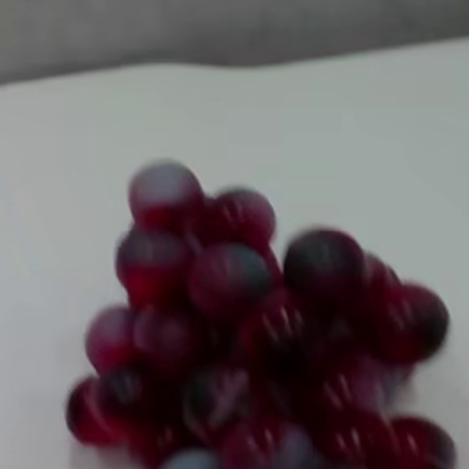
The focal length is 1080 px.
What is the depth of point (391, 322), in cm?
22.0
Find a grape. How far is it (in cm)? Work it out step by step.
Pixel: (111, 349)
Edge pixels: (111, 308), (111, 368)
Size in the image = 368 - 308 = 60 px
Real size ~ 1.5 cm
Distance from the camera = focal length * real size / size in the image = 1080 * 1.5 / 60 = 27.0 cm
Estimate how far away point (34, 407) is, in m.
0.287
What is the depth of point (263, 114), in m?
0.433
